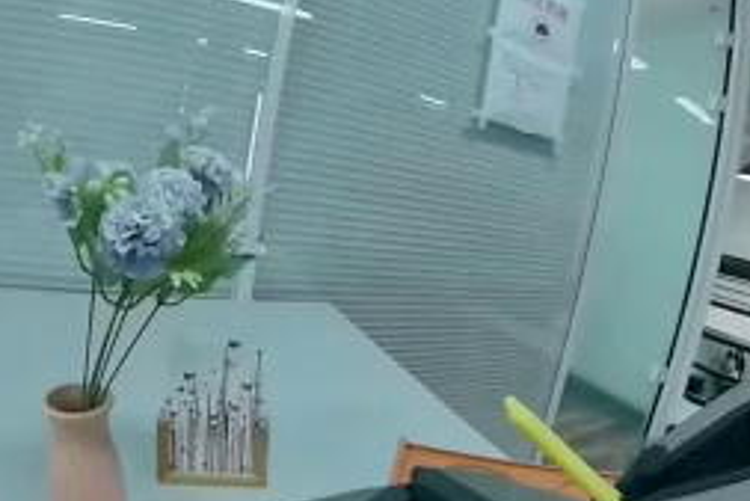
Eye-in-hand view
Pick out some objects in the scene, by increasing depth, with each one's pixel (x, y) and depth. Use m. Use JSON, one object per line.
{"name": "blue flower bouquet", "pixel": [170, 232], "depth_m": 0.213}
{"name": "white paper sign", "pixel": [526, 93], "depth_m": 1.231}

